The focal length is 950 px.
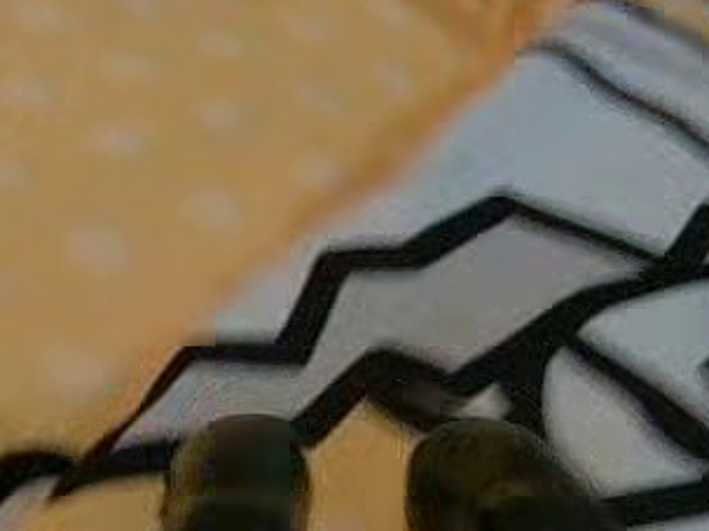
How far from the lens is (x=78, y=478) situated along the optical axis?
132mm

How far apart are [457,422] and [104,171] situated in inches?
3.94

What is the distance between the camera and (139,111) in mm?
202

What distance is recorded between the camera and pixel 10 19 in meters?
0.218

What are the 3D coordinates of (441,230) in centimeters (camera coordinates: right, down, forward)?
(1.3, -0.5, 15.4)

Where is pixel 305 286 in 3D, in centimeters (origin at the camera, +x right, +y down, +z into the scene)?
(-0.8, 0.4, 14.4)

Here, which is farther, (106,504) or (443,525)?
(106,504)

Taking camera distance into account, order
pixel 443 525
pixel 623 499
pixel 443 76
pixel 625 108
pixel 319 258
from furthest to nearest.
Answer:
1. pixel 443 76
2. pixel 625 108
3. pixel 319 258
4. pixel 623 499
5. pixel 443 525

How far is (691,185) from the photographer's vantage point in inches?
6.64

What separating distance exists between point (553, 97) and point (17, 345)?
0.349 ft

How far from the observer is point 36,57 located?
0.209m

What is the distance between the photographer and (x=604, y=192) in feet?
0.540

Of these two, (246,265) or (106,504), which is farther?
(246,265)

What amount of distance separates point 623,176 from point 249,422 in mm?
90

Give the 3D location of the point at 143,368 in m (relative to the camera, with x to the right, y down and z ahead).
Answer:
(-0.034, 0.017, 0.149)

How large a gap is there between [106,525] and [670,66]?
14.0 cm

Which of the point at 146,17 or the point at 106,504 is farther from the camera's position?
the point at 146,17

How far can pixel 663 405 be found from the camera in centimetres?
13.4

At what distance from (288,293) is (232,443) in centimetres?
4.8

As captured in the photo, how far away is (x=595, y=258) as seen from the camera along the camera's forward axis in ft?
0.503

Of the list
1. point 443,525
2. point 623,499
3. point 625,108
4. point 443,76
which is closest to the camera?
point 443,525

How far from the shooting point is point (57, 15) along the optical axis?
223mm
